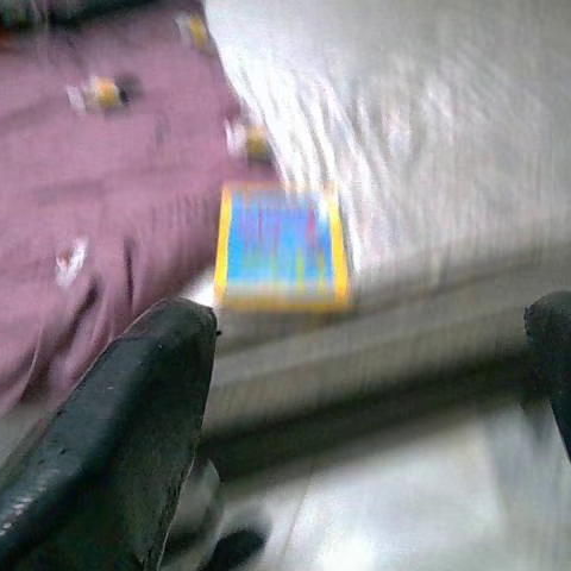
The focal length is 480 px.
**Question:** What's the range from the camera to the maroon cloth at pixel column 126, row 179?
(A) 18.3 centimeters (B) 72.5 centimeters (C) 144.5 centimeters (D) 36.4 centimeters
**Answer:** (B)

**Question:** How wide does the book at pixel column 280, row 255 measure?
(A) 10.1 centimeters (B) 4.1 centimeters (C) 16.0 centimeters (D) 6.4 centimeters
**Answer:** (C)

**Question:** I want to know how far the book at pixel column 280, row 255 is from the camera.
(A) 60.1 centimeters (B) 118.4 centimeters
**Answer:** (A)

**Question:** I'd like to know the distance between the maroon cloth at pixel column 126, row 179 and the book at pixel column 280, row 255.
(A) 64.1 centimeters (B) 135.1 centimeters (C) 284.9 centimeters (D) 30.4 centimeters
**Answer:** (D)

